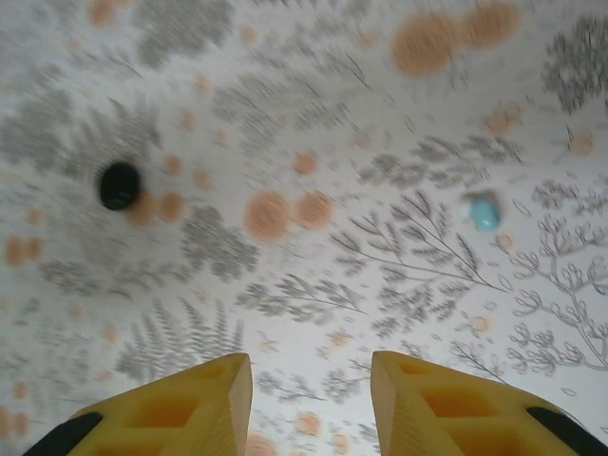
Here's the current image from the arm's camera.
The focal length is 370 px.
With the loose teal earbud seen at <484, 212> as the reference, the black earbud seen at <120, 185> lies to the left in the picture.
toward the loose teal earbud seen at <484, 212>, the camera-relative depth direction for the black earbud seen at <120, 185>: closer
